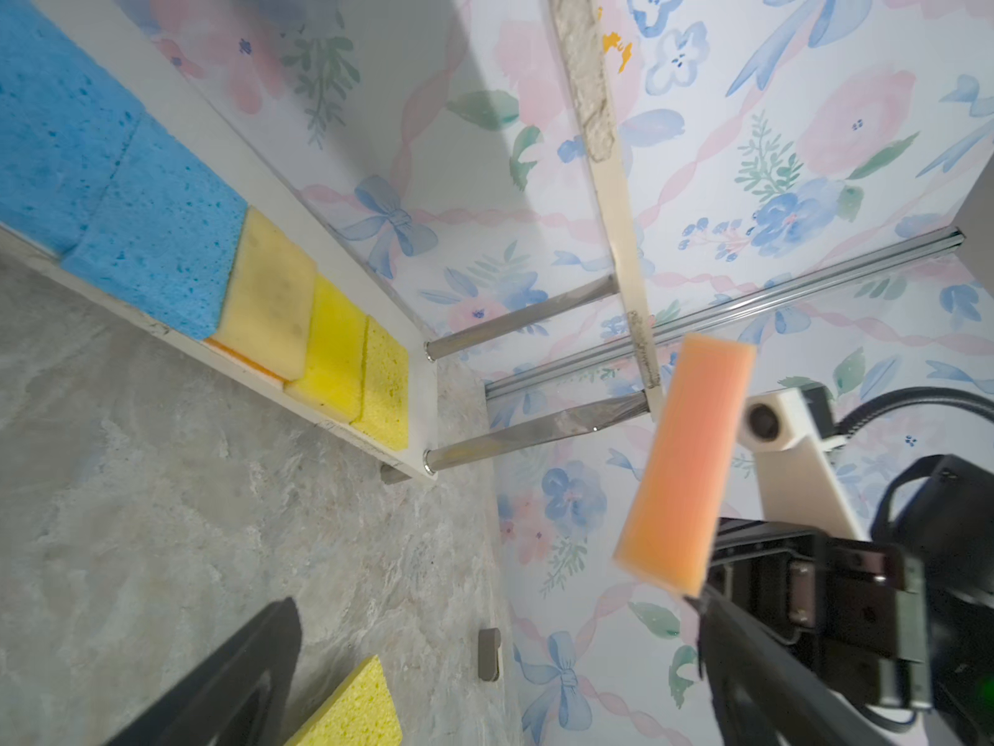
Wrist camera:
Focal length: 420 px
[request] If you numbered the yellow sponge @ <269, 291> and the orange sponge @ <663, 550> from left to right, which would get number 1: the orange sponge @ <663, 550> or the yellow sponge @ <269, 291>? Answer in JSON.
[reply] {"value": "the yellow sponge"}
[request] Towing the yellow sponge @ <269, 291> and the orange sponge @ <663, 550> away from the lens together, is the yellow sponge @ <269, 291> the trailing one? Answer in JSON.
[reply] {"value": "no"}
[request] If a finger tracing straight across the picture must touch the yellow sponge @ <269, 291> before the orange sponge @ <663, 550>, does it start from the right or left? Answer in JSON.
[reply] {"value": "left"}
